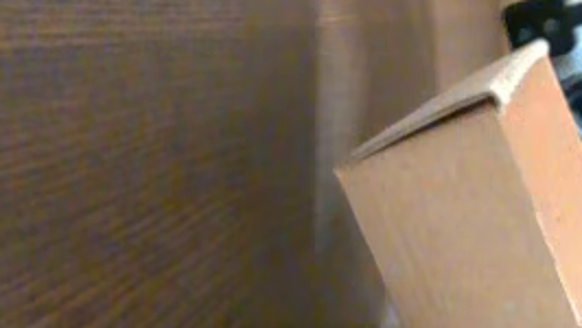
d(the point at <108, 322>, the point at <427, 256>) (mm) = 79
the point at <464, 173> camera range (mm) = 146
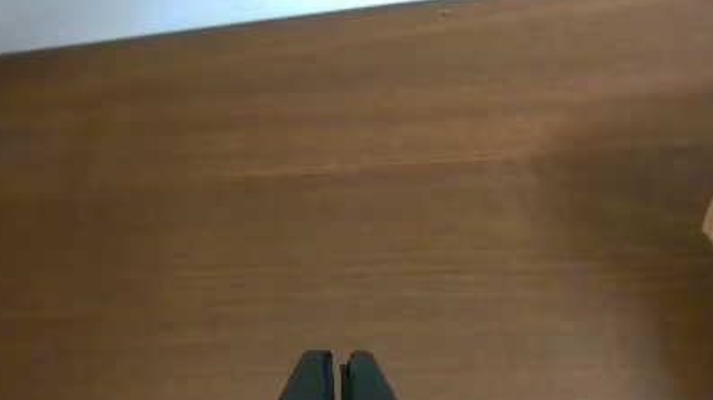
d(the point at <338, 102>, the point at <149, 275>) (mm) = 210
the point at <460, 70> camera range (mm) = 472
